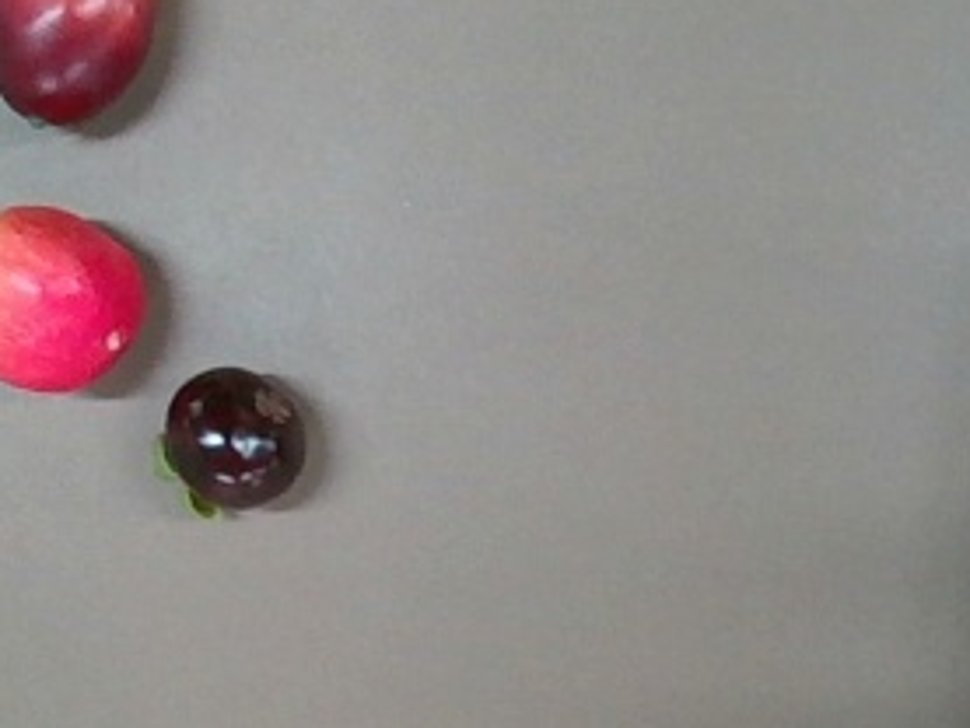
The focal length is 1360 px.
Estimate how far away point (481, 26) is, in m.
0.581
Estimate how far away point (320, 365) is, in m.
0.605
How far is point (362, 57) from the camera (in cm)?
58.6
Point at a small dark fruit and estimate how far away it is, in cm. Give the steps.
Pixel: (232, 439)
Opposite edges: (199, 375), (264, 503)
Size in the image = sqrt((264 - 199)**2 + (503 - 375)**2) = 144 px
True size ~ 6.0 cm
Distance = focal length * true size / size in the image = 1360 * 6.0 / 144 = 56.7 cm
